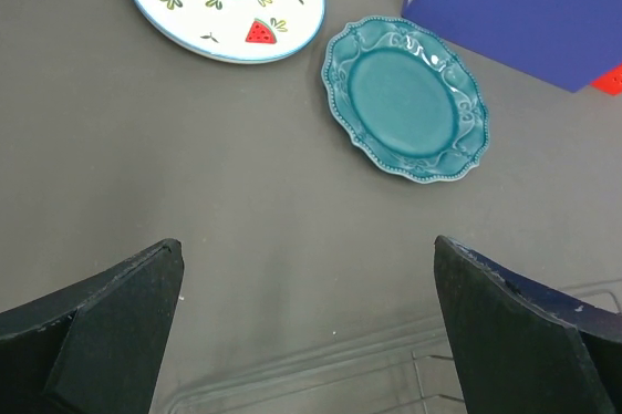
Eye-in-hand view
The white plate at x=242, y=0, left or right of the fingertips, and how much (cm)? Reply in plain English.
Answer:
Laterally, the white plate at x=242, y=0 lies away from the gripper tips by 6.8 centimeters to the left.
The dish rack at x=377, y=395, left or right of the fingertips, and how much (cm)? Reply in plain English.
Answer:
Laterally, the dish rack at x=377, y=395 lies away from the gripper tips by 6.1 centimeters to the right.
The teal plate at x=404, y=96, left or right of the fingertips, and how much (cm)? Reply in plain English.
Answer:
Laterally, the teal plate at x=404, y=96 lies away from the gripper tips by 10.8 centimeters to the right.
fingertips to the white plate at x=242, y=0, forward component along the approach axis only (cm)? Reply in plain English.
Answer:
The axial distance from the jaws to the white plate at x=242, y=0 is 35.9 centimeters.
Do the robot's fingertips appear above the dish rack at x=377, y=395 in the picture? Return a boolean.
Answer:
True.
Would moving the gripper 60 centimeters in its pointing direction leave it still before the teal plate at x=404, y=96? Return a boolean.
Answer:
False
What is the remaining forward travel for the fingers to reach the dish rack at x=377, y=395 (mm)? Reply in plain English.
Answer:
The approach depth from the fingertips to the dish rack at x=377, y=395 is about 21 millimeters.
